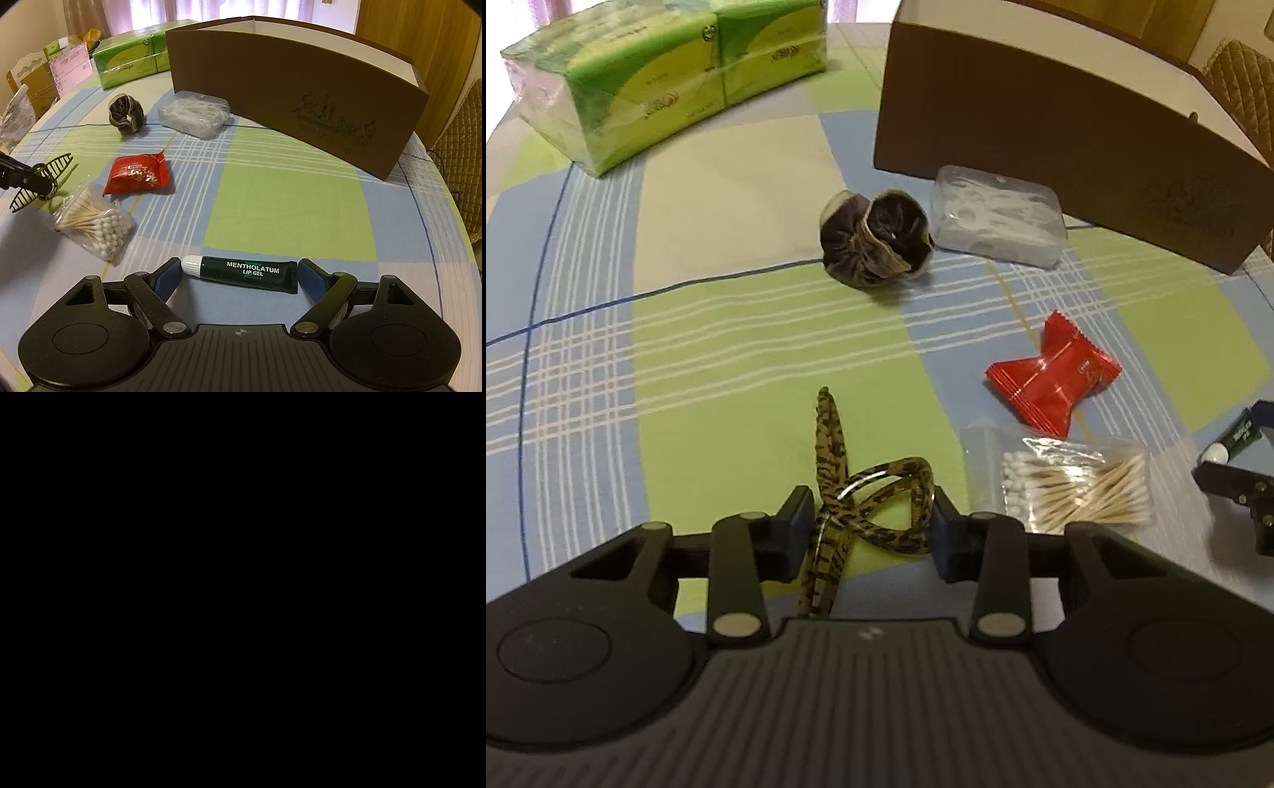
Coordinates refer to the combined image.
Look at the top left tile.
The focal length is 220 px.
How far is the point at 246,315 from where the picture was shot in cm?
14.1

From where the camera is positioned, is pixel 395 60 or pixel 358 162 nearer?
pixel 358 162

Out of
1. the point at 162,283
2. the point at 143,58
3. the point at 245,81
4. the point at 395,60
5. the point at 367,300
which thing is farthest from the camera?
the point at 143,58

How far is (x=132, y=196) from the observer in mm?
205

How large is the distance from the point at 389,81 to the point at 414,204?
0.139 m

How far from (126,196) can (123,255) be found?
65 millimetres

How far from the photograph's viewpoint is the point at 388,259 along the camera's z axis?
0.532ft

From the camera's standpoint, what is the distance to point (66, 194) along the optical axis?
0.678 ft

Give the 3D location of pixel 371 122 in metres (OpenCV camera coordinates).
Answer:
(0.130, -0.084, 0.183)

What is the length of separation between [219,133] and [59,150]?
0.262m

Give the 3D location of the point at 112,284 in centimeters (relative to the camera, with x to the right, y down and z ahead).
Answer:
(-5.7, 3.4, 8.5)

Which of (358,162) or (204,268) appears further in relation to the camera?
(358,162)

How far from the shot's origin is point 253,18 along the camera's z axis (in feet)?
1.164

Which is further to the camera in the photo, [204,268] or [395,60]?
[395,60]

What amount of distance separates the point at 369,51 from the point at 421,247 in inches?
13.58

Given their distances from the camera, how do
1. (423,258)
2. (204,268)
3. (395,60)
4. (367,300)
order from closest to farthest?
(367,300) < (204,268) < (423,258) < (395,60)

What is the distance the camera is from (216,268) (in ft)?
0.446

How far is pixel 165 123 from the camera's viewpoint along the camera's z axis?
0.273m

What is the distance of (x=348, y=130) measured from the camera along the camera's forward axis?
0.679ft

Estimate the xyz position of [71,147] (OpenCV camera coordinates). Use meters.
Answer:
(-0.258, -0.094, 0.265)

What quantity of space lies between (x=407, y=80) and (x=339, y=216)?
314 mm

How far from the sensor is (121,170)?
0.620ft

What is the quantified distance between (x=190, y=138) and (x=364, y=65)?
0.209 meters
